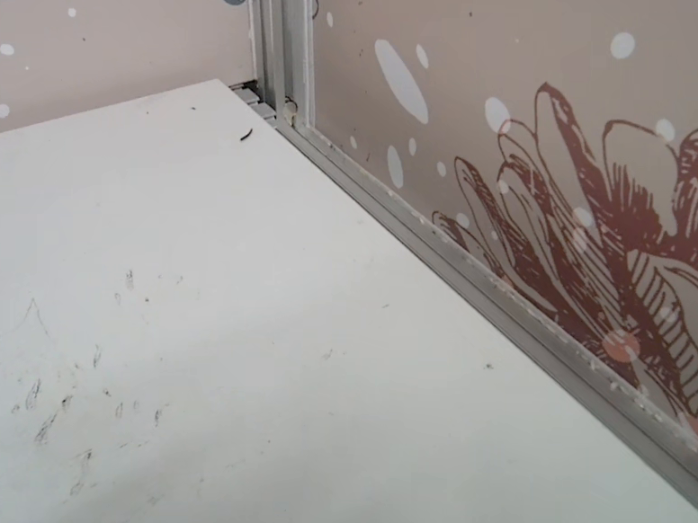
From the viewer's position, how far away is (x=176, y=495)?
223 mm

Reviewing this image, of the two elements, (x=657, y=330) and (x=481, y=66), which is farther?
(x=481, y=66)

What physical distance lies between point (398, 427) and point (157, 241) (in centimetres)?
16.9

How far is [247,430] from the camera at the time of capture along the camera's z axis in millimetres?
245

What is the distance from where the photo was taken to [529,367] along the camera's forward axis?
0.276 m

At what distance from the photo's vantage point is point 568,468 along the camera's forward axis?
0.239 metres

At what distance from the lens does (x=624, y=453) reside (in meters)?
0.245

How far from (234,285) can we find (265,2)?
267 millimetres

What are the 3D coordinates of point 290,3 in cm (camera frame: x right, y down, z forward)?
(-4.7, -19.0, 47.6)

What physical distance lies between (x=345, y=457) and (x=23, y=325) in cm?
16.5

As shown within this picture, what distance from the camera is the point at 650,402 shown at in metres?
0.319

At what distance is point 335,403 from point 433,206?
196 mm

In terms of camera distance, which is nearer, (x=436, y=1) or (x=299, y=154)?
(x=436, y=1)

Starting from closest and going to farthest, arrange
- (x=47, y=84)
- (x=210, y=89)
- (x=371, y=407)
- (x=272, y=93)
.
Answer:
(x=371, y=407), (x=47, y=84), (x=210, y=89), (x=272, y=93)

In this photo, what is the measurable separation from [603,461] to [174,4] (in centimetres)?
40.8

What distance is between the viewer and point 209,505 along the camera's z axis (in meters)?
0.221

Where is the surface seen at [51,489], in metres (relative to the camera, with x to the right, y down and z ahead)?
(-0.112, 0.079, 0.222)

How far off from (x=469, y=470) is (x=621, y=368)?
13.5cm

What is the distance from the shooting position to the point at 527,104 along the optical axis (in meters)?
0.315

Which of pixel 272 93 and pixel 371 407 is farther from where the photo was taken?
pixel 272 93

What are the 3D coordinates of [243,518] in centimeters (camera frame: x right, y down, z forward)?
(-3.9, 8.7, 21.8)

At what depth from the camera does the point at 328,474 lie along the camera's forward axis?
0.762 feet

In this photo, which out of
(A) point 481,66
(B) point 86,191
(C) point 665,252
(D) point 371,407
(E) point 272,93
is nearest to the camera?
(D) point 371,407
